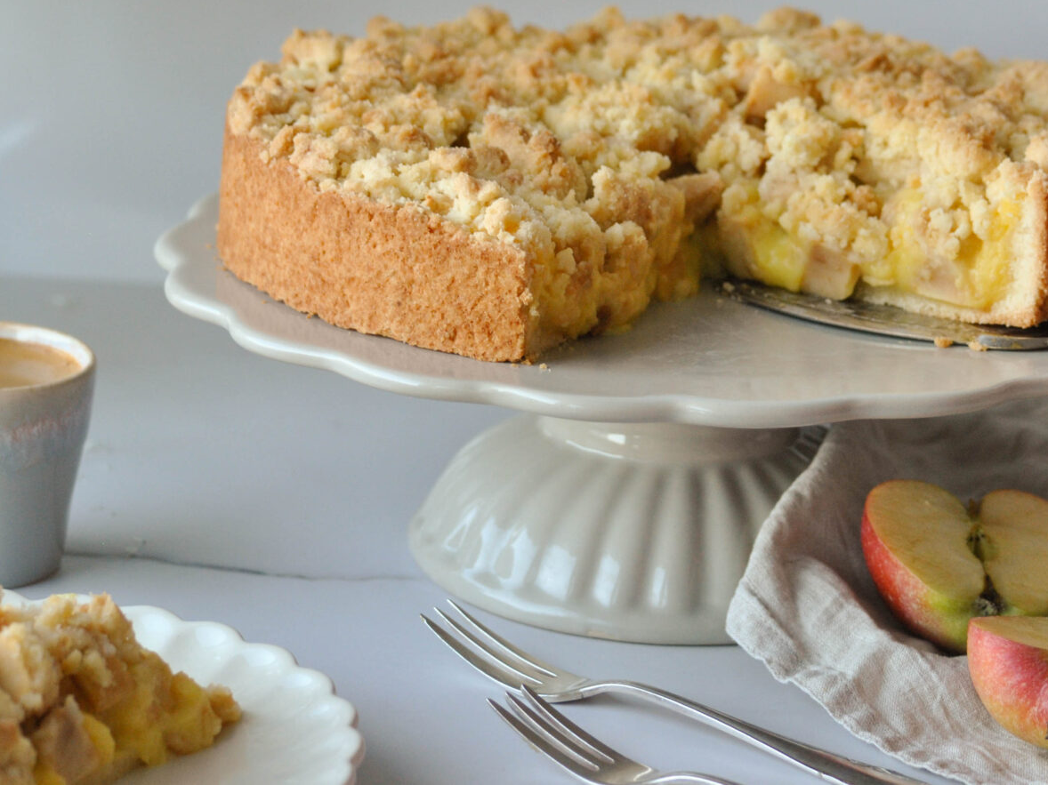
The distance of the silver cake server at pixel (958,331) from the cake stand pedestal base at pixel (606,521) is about 0.117 m.
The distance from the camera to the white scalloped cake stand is 0.673 m.
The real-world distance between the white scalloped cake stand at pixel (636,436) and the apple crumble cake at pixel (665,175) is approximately 0.097 m.
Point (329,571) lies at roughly 0.676 m from the camera.
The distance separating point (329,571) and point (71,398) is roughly 0.093 m.
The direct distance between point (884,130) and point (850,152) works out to 0.013 m.
